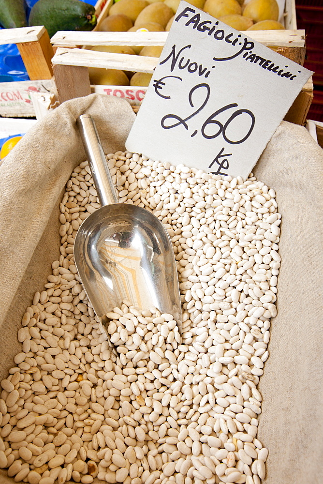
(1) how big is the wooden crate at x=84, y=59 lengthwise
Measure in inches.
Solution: 13.6
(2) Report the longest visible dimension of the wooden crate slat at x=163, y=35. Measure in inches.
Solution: 13.9
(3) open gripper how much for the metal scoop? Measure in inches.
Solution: 4.7
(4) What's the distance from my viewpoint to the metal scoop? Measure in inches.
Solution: 24.0
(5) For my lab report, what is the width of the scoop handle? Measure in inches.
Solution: 0.9
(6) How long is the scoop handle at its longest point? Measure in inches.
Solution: 4.7
